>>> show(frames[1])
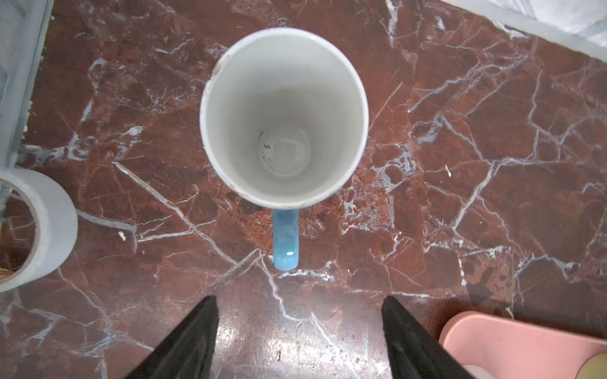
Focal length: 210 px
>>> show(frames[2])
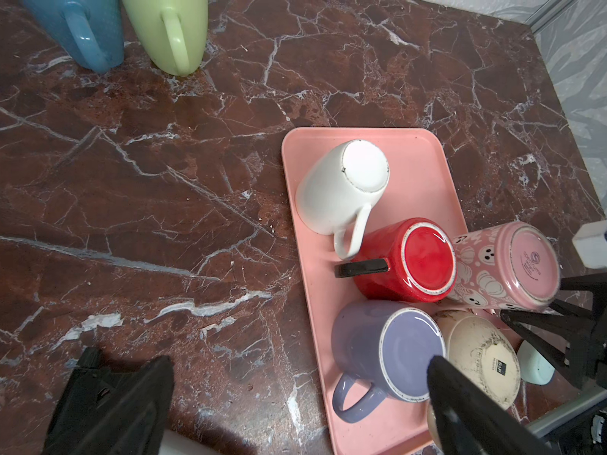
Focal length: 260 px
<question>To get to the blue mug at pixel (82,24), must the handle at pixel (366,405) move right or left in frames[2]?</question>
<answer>left</answer>
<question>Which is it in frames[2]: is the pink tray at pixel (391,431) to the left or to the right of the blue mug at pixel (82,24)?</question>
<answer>right</answer>
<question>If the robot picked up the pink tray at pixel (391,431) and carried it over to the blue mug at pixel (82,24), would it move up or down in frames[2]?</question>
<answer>up</answer>
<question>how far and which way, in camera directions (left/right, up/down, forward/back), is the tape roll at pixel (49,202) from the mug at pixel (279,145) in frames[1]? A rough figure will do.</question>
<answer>185 mm left, 50 mm down, 32 mm back</answer>
